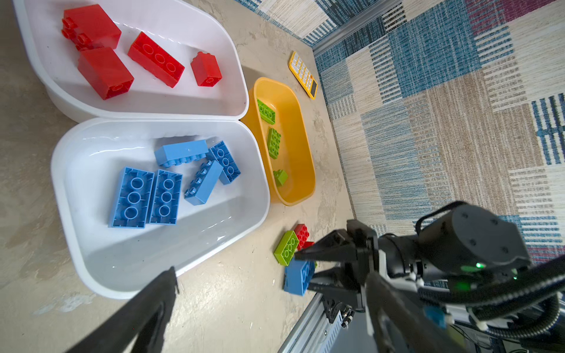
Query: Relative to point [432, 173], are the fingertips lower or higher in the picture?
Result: lower
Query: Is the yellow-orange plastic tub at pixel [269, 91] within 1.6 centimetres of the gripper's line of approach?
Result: no
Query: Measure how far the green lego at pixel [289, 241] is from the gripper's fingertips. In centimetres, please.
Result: 35.5 centimetres
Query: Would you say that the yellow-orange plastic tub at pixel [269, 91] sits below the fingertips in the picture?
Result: no
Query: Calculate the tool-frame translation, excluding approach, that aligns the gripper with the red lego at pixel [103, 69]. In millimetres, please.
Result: 183 millimetres left; 84 millimetres up
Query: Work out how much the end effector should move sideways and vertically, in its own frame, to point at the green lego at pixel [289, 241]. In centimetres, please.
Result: 4.3 centimetres right; 23.7 centimetres down
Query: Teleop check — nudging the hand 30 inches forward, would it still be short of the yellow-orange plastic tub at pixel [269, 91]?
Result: no
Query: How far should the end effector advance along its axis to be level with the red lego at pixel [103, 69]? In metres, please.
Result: 0.182 metres
